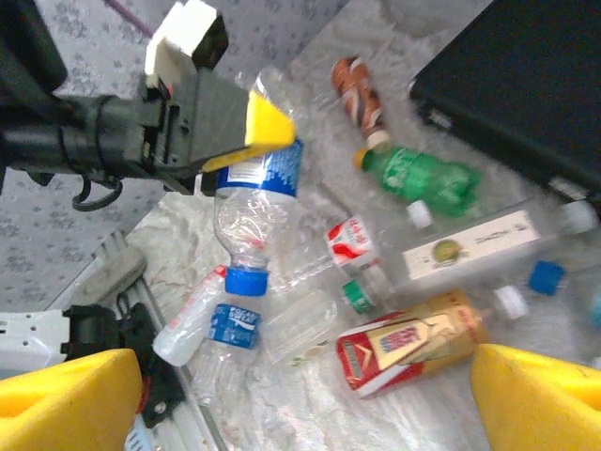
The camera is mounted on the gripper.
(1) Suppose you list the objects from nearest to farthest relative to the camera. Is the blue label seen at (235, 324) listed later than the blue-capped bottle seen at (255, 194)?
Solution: Yes.
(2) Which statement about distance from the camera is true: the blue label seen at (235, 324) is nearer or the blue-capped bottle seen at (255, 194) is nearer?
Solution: The blue-capped bottle is nearer.
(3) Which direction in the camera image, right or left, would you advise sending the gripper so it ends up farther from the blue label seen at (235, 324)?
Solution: Right.
